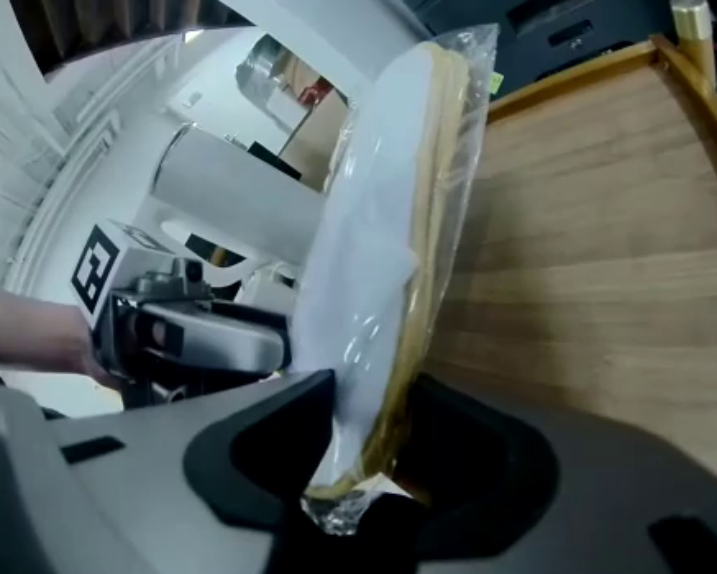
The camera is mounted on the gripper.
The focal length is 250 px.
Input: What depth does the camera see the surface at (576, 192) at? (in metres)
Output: The surface at (576, 192) sits about 0.106 metres away.
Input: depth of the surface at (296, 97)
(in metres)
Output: Around 1.058 metres.
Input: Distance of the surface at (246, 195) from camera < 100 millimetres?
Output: no
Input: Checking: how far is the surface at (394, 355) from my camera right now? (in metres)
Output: Somewhere near 0.090 metres.
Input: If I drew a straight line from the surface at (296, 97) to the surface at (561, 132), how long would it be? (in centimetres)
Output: I'd say 136.4 centimetres.
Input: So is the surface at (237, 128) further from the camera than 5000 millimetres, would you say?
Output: no
